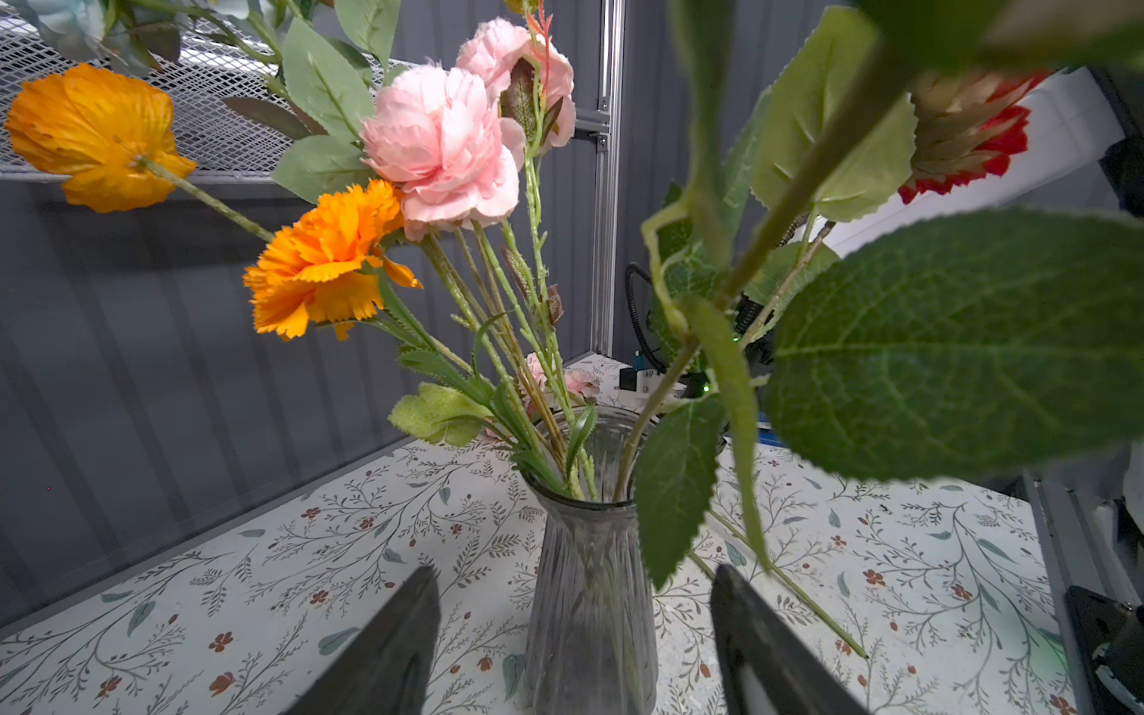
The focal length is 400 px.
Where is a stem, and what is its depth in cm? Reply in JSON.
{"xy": [149, 165], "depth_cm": 18.8}
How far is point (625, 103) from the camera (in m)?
0.786
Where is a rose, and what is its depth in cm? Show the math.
Pixel: (443, 145)
Endpoints: (389, 181), (502, 119)
Size in the image = √((502 - 389)² + (181 - 119)²) = 129 px
True size ≈ 5.6 cm
Depth = focal length · true size / size in the image = 400 · 5.6 / 129 = 17.4 cm
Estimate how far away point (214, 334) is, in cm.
44.3
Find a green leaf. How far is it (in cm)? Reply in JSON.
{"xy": [812, 85], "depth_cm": 18.2}
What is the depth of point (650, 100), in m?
0.752
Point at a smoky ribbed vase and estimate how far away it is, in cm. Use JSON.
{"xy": [590, 661], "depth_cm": 25.5}
